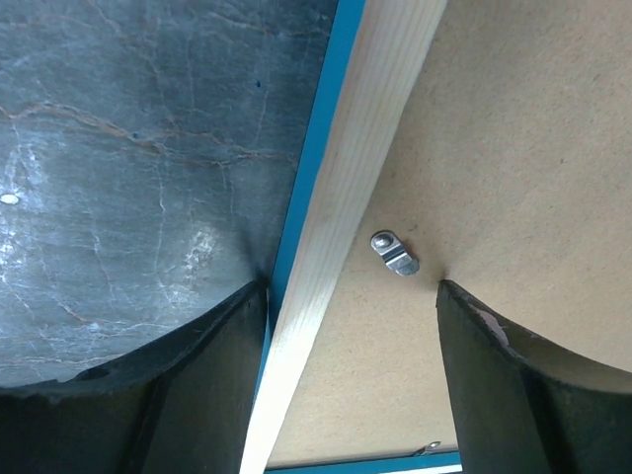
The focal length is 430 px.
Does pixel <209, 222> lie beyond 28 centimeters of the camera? no
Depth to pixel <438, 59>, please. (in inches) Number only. 3.8
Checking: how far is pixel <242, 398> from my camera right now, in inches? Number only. 4.7
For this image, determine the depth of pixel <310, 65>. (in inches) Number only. 3.9
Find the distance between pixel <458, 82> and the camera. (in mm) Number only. 101
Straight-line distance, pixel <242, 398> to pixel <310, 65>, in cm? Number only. 8.8
